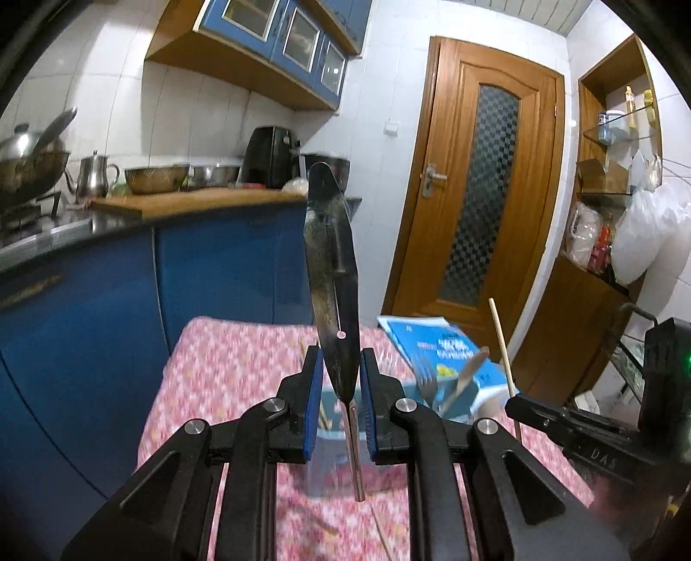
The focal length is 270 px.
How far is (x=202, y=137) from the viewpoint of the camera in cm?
89.0

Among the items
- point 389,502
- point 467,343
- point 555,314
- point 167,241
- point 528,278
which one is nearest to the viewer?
point 389,502

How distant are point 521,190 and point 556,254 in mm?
402

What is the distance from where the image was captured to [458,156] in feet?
3.823

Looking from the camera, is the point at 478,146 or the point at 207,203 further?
the point at 478,146

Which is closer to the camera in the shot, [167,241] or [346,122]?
[167,241]

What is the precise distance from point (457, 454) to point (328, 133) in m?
1.690

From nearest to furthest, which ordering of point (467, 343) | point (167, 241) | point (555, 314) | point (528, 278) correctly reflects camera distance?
point (167, 241) → point (467, 343) → point (555, 314) → point (528, 278)

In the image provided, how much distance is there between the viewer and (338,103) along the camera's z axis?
1315 millimetres

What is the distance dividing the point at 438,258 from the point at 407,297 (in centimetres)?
28.8

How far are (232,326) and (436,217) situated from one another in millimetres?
1172

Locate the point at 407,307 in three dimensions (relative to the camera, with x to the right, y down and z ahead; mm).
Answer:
(362, 110, 1514)

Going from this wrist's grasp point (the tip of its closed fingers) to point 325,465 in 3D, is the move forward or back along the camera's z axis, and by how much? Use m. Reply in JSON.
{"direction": "forward", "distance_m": 0.063}

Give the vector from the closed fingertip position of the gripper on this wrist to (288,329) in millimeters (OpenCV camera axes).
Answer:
(-108, 45, 366)

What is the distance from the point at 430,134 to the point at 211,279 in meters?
1.216

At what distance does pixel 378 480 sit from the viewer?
8.31 inches

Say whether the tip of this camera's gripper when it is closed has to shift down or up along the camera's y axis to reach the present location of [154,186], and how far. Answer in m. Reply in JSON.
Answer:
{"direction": "up", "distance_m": 0.298}

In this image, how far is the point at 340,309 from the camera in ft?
0.340

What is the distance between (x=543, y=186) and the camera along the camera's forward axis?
3.600ft

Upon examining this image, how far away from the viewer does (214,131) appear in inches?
37.21

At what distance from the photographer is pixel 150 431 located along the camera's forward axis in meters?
0.219

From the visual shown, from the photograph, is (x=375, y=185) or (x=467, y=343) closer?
(x=467, y=343)

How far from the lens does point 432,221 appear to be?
4.301ft

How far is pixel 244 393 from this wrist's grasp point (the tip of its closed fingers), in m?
0.266

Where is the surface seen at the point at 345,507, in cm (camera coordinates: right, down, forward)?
(0.1, 22.4, 20.2)

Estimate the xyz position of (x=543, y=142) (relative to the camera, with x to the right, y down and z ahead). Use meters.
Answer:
(1.109, -0.817, 1.004)

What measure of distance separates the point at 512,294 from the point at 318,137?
150.5cm
